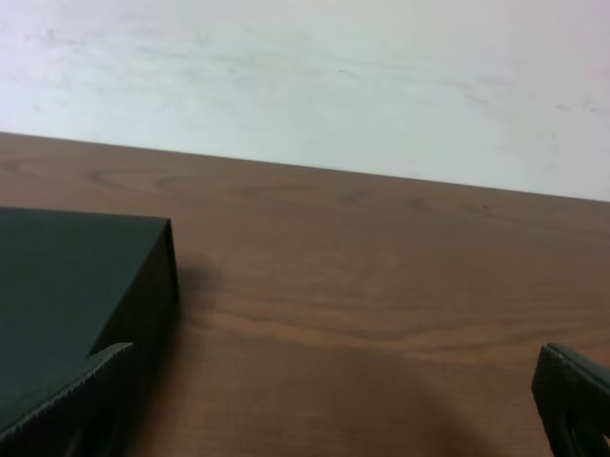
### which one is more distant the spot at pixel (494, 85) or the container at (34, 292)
the spot at pixel (494, 85)

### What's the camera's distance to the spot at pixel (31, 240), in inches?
11.1 in

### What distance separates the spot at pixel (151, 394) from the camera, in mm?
281 mm

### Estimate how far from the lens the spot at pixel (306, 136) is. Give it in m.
0.597 m

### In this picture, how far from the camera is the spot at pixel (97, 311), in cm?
22.9 cm

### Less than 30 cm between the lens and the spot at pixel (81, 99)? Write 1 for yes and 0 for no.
0

